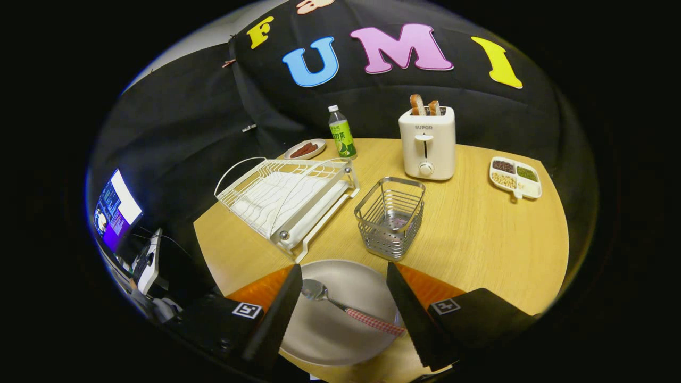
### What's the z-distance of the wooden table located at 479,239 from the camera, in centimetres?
20.8 cm

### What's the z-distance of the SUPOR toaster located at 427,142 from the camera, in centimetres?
29.9 cm

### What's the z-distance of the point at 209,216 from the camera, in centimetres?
53.2 cm

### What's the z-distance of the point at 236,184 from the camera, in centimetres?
52.3 cm

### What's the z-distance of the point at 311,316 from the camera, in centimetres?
18.9 cm

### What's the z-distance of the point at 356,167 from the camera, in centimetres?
49.6 cm

